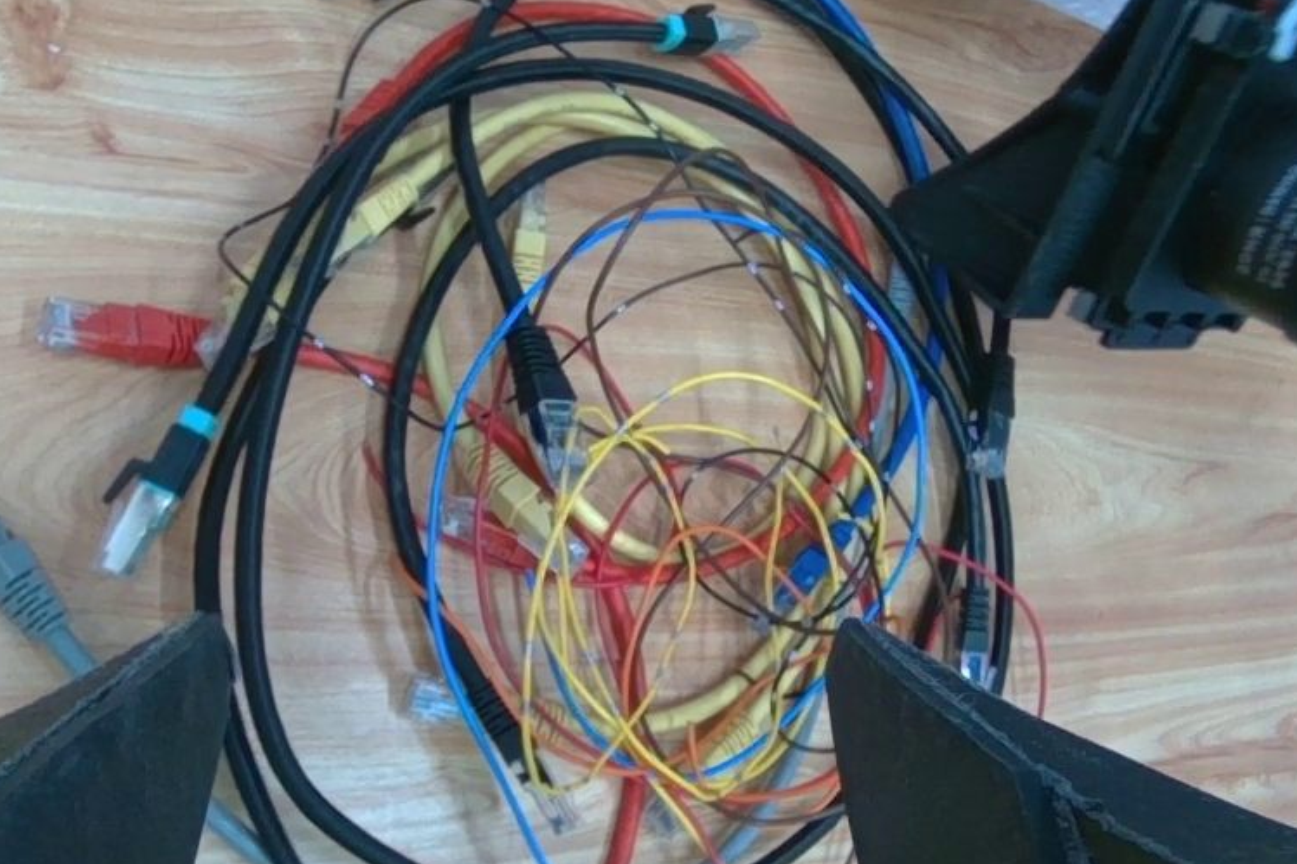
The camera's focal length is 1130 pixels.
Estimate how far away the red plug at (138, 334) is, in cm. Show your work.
Physical size ≈ 3.6 cm
Endpoints: (42, 317), (197, 345)
Apparent size = √((197 − 42)² + (345 − 317)²) = 158 px
Distance = focal length × physical size ÷ apparent size = 1130 × 3.6 ÷ 158 = 25.7 cm
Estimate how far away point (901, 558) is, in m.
0.378
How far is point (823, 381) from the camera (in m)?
0.381
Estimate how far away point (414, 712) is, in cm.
30.2
